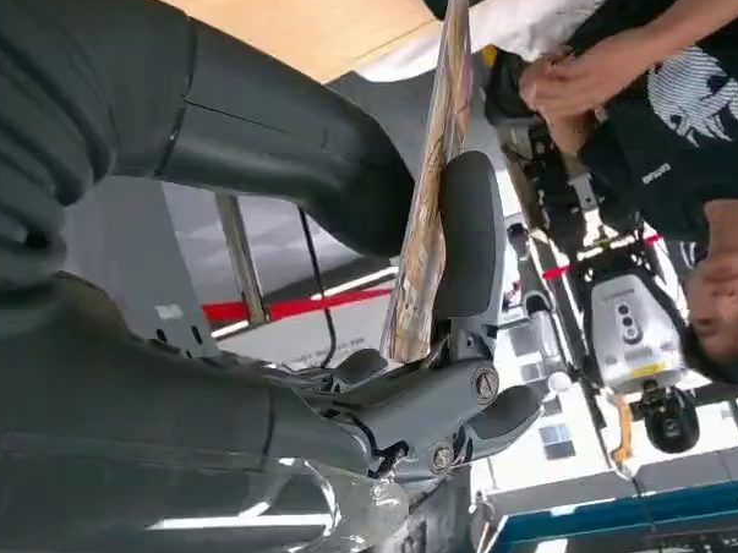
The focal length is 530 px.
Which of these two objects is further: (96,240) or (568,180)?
(568,180)

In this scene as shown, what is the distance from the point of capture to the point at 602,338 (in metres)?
1.72

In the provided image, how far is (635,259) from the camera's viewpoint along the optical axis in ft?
6.02

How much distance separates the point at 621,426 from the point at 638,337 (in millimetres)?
323

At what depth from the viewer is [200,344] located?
4.293ft

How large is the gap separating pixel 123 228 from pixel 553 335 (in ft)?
4.72

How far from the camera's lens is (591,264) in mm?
1927

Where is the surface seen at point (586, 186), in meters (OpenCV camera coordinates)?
(0.826, -0.341, 1.919)

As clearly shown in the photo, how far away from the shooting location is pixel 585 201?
1931 mm

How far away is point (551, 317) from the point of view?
1.92 meters

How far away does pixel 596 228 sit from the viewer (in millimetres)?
1895

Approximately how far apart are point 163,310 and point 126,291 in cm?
9.0

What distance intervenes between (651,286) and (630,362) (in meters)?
0.28

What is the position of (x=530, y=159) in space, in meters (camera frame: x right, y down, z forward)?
(0.640, -0.461, 2.026)

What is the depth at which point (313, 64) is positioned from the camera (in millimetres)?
627
